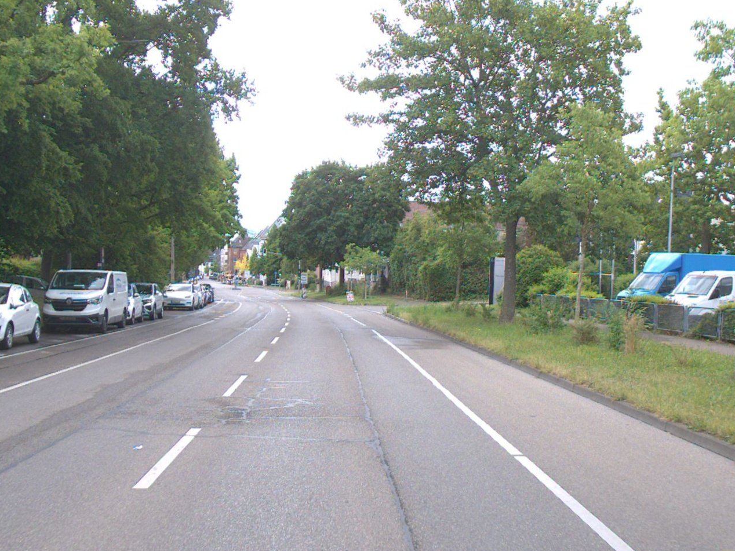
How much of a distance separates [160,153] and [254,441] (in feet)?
118

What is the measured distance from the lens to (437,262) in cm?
7636

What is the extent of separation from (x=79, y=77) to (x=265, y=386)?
11.7 meters

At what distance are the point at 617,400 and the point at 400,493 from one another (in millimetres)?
6335

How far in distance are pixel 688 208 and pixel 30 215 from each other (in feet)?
103

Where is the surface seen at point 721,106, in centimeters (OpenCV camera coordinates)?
(516, -235, 1370)

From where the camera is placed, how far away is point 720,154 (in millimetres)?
13731

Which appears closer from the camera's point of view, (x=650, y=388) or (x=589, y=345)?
(x=650, y=388)

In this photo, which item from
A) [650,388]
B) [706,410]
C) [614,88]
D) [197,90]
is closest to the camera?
[706,410]

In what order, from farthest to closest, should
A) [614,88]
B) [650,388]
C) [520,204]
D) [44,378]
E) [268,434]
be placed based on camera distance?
[614,88], [520,204], [44,378], [650,388], [268,434]

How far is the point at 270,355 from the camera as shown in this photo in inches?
840

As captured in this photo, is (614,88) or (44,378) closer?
(44,378)

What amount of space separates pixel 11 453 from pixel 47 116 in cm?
2145

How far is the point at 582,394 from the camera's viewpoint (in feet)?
46.3

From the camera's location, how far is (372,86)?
30755 millimetres

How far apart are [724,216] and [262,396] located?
3844cm

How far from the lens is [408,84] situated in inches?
1244

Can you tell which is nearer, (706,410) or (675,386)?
(706,410)

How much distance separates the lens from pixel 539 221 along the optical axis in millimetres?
27199

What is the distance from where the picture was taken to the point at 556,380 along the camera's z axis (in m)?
16.0

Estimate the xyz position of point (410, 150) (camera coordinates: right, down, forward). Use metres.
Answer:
(1.56, -4.27, 33.69)

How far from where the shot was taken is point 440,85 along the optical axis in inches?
1127

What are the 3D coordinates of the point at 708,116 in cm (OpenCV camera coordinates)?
(491, -218, 1355)
